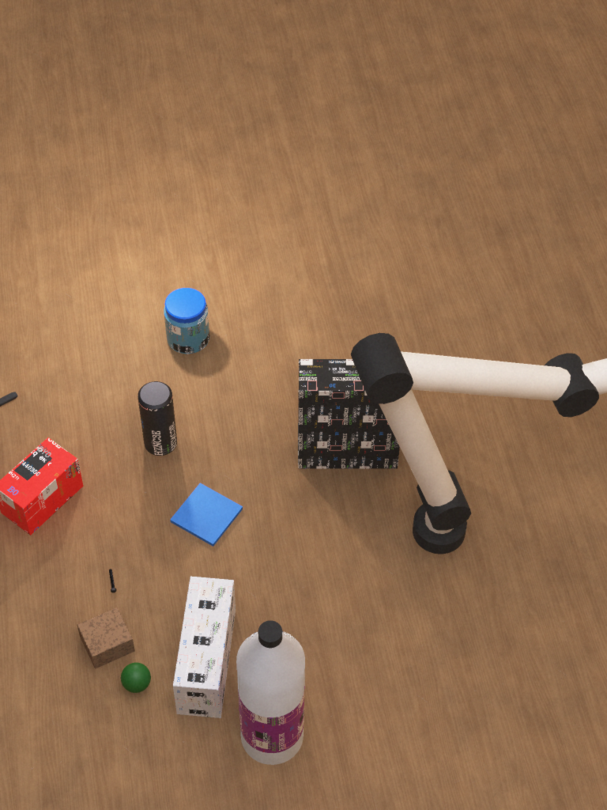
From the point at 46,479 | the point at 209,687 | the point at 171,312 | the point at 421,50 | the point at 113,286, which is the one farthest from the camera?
the point at 421,50

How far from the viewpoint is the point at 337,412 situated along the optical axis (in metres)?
2.219

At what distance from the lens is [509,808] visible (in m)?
2.013

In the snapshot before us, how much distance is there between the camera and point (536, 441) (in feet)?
7.797

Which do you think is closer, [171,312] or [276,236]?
[171,312]

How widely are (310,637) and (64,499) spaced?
1.463 feet

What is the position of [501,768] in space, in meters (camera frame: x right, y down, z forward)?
(0.275, 0.504, 2.048)

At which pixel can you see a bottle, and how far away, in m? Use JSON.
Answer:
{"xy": [271, 694], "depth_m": 1.866}

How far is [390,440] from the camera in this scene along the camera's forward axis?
227.8 centimetres

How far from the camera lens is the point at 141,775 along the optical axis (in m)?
2.036

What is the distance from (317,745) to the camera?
2.065 meters

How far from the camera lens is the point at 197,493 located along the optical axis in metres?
2.303

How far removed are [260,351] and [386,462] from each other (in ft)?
1.026

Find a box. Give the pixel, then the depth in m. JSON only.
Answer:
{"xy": [39, 486], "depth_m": 2.225}

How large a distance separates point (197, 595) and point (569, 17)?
5.097 ft

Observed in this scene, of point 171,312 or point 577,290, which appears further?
point 577,290

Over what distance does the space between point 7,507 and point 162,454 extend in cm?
25.9

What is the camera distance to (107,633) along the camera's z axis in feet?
6.958

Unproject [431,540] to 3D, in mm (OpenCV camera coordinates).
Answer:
(193, 205, 2226)
